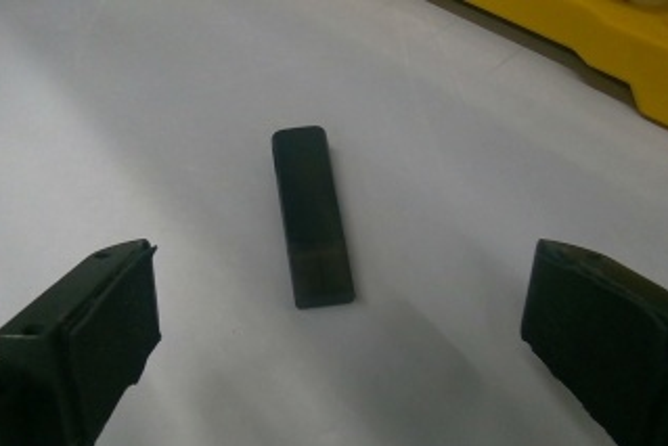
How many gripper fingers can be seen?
Two gripper fingers
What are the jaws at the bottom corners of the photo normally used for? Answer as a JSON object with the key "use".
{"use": "gripping and holding objects"}
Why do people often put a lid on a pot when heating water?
A lid keeps the heat in, so the water boils sooner.
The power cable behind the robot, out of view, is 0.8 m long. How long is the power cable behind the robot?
The power cable is 0.8 m long.
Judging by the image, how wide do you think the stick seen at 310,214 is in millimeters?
17 millimeters
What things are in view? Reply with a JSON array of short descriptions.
["dark rectangular bar", "two black gripper fingers", "yellow object", "pale surface"]
